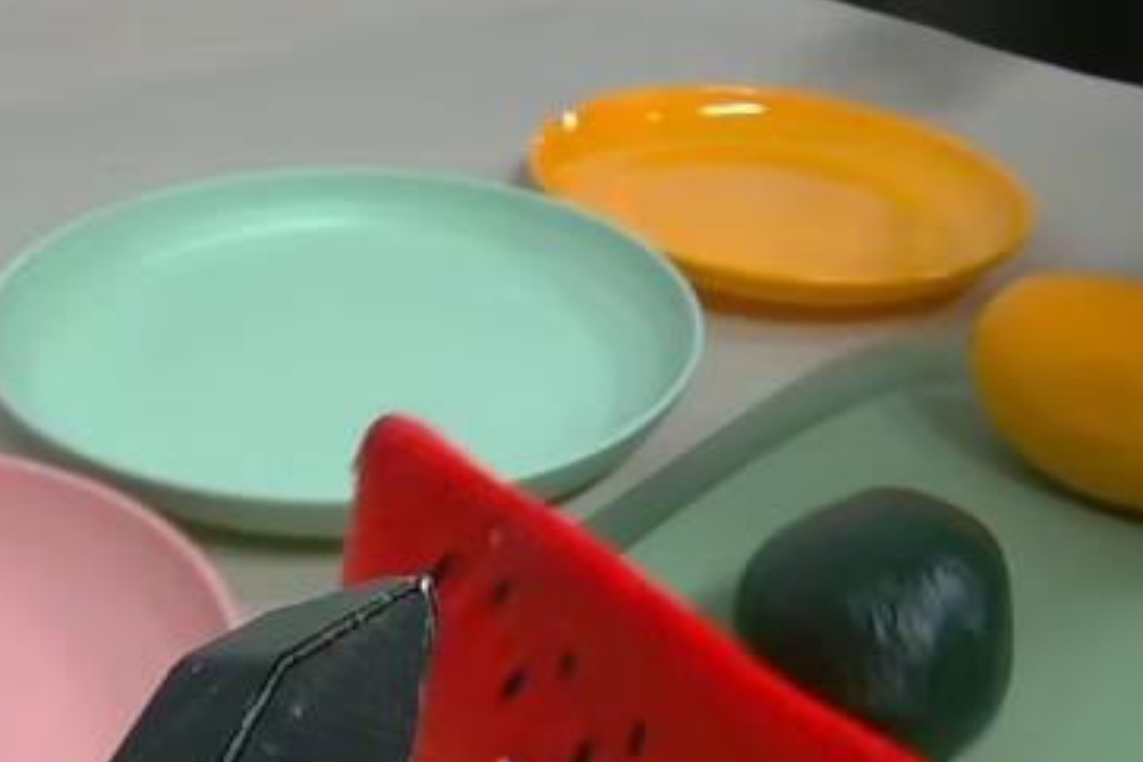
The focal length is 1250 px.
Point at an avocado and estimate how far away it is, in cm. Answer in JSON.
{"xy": [876, 599], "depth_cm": 22.3}
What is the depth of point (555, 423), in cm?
34.1
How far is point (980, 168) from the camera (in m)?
0.51
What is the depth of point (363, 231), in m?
0.42
